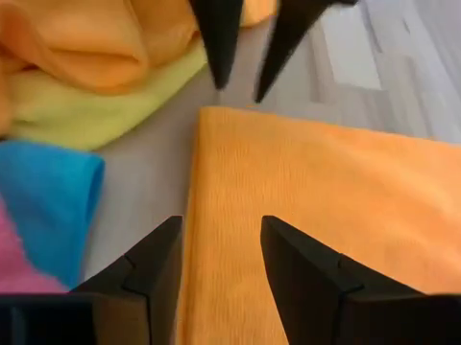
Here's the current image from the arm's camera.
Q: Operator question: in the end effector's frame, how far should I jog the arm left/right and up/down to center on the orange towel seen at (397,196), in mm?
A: Right 116 millimeters, then down 27 millimeters
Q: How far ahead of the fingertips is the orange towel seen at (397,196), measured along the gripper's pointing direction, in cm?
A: 8.6 centimeters
